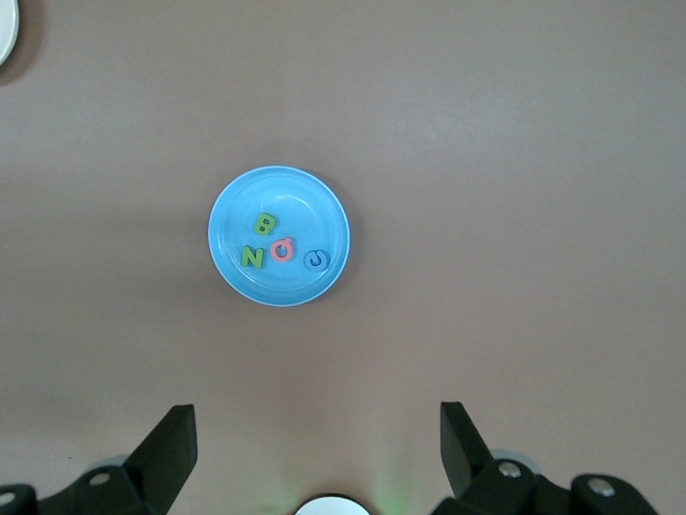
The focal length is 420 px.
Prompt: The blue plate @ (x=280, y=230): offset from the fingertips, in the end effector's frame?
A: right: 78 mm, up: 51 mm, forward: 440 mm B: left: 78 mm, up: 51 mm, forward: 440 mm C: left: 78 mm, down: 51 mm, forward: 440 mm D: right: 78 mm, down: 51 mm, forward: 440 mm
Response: B

